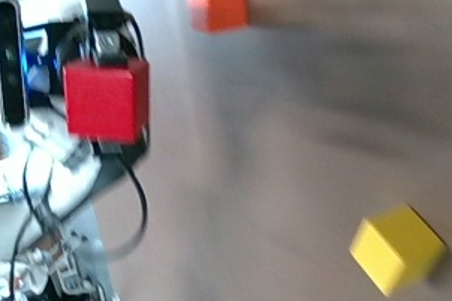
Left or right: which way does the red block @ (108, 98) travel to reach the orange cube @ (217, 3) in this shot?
right
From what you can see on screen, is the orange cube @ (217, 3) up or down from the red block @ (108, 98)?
up
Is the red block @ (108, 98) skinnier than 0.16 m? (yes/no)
yes
